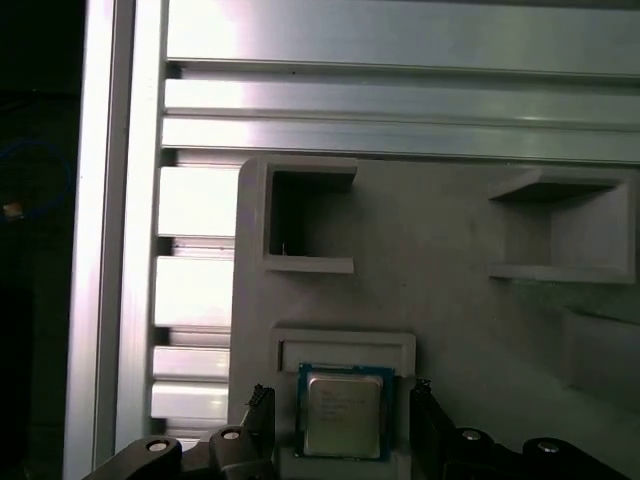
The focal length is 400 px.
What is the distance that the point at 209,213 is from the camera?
177mm

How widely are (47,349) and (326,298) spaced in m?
1.142

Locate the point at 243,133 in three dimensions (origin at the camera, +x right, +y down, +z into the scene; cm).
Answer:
(-3.5, -5.0, 17.8)

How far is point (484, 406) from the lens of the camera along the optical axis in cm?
16.8

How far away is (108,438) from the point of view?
6.92 inches

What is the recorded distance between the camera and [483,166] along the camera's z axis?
17.3 cm

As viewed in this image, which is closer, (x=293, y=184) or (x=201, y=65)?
(x=293, y=184)

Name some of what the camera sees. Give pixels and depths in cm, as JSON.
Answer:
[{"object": "cpu", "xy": [342, 409], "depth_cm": 15.3}]

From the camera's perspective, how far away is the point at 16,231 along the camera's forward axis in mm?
1035

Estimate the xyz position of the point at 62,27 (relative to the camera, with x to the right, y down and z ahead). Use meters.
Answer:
(-0.696, -0.587, 1.056)

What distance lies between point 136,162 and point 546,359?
0.200m

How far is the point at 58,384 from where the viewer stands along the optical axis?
3.342 feet

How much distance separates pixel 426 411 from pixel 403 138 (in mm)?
114

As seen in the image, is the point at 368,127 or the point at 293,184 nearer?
the point at 293,184

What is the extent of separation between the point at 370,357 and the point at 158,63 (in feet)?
0.524

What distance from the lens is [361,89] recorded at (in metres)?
0.179

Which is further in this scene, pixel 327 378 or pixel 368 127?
pixel 368 127

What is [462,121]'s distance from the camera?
0.180m
